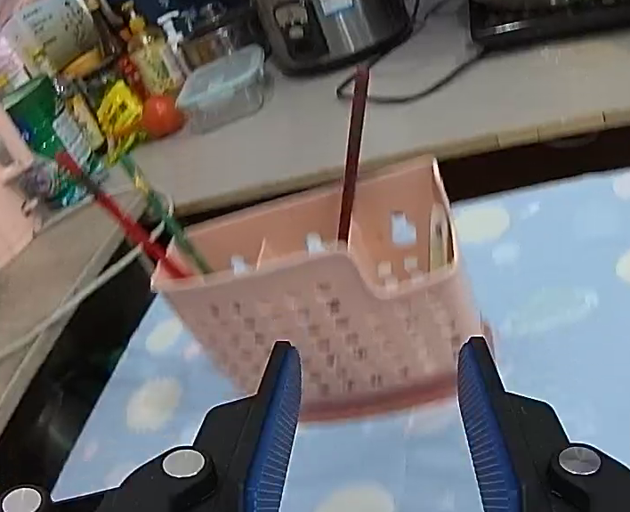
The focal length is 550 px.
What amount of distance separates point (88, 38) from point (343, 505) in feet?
3.790

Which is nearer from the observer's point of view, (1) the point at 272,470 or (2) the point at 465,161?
(1) the point at 272,470

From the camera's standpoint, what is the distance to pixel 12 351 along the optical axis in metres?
0.511

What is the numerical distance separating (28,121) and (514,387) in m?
0.782

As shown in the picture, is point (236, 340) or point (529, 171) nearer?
point (236, 340)

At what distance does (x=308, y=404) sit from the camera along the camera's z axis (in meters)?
0.382

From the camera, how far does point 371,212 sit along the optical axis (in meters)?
0.345

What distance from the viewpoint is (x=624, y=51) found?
0.576m

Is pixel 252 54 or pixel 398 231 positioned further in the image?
pixel 252 54

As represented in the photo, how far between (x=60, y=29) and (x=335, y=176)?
84.0 centimetres

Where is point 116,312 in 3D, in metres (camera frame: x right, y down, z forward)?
(-0.293, 0.085, 0.774)

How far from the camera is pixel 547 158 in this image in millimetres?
596

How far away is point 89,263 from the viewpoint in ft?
1.970

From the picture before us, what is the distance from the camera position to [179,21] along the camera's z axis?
1.171 m

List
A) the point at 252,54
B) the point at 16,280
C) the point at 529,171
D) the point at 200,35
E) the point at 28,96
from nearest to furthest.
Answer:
the point at 529,171, the point at 16,280, the point at 28,96, the point at 252,54, the point at 200,35

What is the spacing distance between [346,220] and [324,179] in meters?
0.282

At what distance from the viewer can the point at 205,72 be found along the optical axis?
2.984 feet

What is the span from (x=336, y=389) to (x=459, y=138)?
1.037 feet

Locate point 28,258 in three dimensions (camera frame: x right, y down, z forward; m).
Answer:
(-0.398, 0.009, 0.693)

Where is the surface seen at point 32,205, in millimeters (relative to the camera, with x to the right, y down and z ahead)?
(-424, -69, 744)

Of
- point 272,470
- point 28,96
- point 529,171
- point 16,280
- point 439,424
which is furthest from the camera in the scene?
point 28,96

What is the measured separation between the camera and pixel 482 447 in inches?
3.79

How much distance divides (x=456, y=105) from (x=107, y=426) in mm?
512
